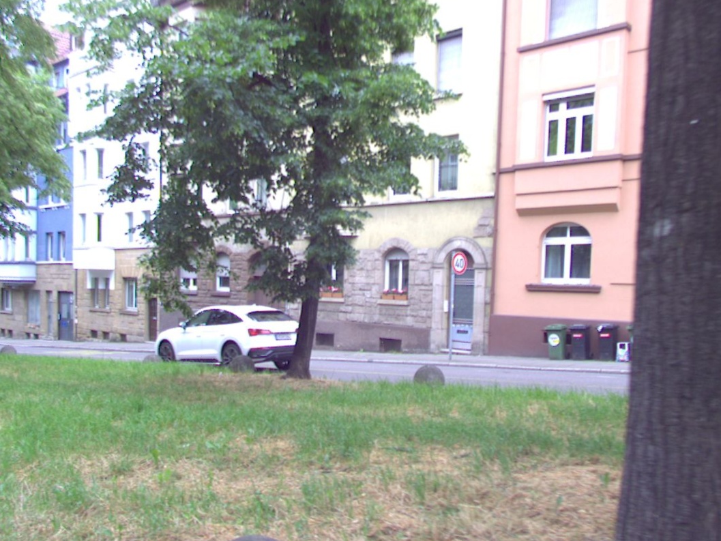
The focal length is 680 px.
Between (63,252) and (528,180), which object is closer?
(528,180)

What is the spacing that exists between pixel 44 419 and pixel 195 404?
1592 mm

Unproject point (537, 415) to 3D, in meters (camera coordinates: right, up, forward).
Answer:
(1.66, -1.33, 6.36)

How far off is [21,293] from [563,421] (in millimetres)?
43037

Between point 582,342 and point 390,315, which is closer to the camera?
point 582,342

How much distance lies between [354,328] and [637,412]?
17.1 m

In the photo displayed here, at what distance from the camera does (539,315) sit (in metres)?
19.0

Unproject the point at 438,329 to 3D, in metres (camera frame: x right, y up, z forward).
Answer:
(2.43, -1.80, 21.22)

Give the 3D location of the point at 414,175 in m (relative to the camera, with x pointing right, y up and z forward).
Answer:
(0.81, 1.38, 10.44)

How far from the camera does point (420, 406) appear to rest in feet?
25.1

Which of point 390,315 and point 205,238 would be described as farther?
point 390,315

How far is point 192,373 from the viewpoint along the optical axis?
12316 millimetres

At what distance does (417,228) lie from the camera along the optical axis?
21985 mm

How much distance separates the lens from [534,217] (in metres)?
19.3

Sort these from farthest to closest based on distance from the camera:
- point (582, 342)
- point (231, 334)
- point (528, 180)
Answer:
1. point (528, 180)
2. point (582, 342)
3. point (231, 334)

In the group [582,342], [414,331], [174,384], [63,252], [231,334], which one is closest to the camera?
[174,384]

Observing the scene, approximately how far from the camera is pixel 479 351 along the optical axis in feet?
66.2

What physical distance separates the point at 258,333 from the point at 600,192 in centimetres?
948

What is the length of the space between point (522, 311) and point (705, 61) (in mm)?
17475

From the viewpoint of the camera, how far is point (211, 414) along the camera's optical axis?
6990mm

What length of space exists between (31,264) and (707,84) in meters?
44.1

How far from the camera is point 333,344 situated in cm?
1586

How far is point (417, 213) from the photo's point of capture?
72.0 ft
